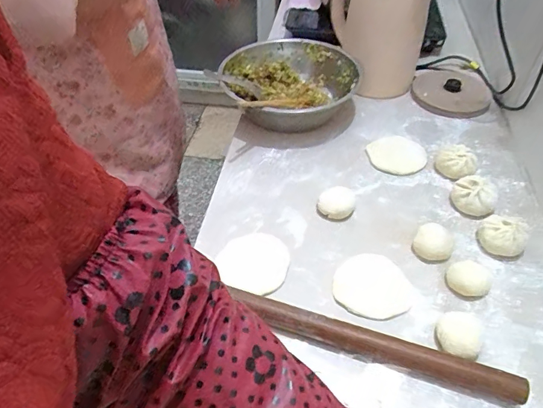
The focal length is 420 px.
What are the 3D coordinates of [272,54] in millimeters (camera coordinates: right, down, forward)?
(1, -318, 902)

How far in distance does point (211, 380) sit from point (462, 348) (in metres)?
0.353

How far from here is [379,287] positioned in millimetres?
567

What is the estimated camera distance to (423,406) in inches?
18.28

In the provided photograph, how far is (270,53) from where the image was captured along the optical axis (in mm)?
902

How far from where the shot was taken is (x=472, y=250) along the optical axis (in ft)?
1.989

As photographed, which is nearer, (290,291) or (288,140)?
(290,291)

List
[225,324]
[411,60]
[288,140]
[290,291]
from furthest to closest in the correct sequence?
[411,60] > [288,140] > [290,291] > [225,324]

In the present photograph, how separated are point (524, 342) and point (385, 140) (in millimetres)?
406

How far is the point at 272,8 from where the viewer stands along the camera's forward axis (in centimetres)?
175.3

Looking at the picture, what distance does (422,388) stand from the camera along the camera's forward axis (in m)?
0.476

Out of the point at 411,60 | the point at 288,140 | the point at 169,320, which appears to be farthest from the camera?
the point at 411,60

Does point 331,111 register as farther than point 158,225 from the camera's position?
Yes

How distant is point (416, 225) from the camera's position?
25.34 inches

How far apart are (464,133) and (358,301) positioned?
1.477 feet

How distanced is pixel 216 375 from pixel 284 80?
756 mm

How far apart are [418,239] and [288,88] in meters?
0.448

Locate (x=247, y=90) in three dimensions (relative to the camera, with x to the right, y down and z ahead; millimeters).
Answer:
(-46, -220, 829)

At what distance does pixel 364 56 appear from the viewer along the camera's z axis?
1032 mm

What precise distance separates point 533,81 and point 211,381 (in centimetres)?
82.0

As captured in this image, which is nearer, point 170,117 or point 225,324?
point 225,324

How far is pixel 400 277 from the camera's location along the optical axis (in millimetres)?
581

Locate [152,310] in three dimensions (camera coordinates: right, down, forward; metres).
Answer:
(-0.066, 0.059, 0.236)
